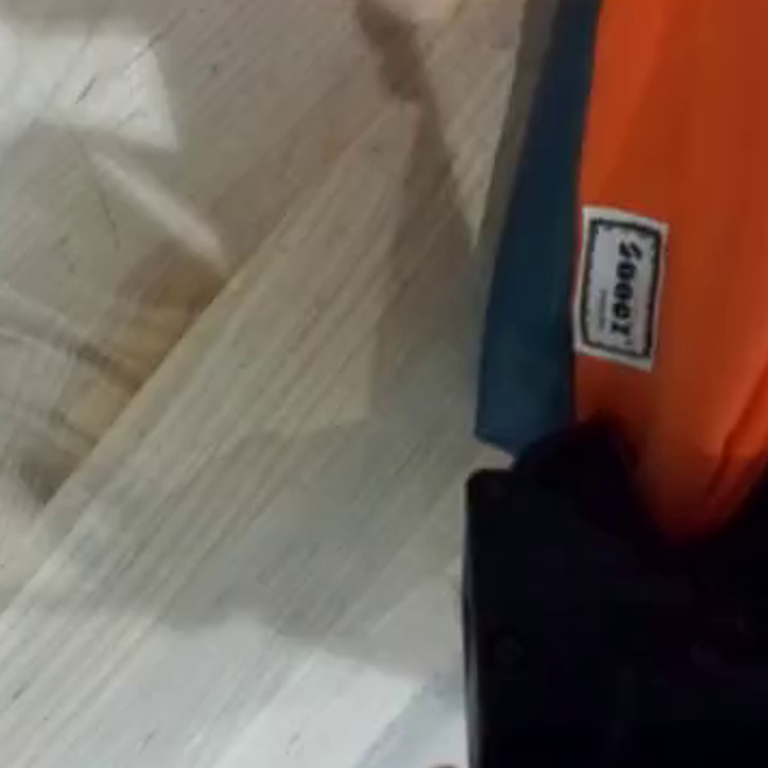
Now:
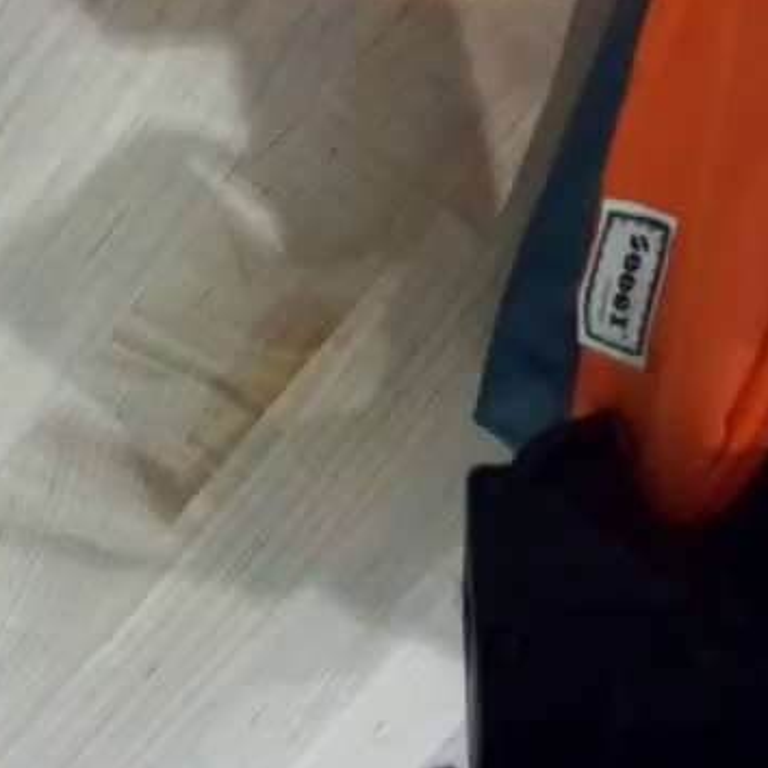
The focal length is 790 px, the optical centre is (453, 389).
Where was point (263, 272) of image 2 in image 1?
[132, 214]
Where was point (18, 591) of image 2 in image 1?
out of view
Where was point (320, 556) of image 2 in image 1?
[218, 550]
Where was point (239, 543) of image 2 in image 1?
[120, 539]
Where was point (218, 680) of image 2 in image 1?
[101, 698]
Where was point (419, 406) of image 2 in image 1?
[329, 375]
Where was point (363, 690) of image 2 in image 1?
[275, 699]
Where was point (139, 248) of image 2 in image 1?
out of view
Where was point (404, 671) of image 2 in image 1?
[321, 675]
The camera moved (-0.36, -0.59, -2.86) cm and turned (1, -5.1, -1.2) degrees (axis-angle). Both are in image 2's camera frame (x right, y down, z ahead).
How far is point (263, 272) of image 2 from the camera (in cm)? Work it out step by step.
In image 1: (132, 214)
Lens distortion: small
Corrected for the turn = (132, 214) rotated by (-1, 5.1, 1.2) degrees = (216, 228)
Parallax in x = 216 - 263 = -47 px
Pixels from centre = 216 - 453 = -237 px
Depth = (focal length · move right - pixels from centre · move ahead) / parallax = (790 · (-0.36) - (-237) · (-2.86)) / (-47) = (-284.4 - 677.82) / (-47) = -962.22 / (-47) = 20.5 cm
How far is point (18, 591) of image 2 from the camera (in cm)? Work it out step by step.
In image 1: out of view, so can't triangulate
Estimated depth ≈ 22.2 cm
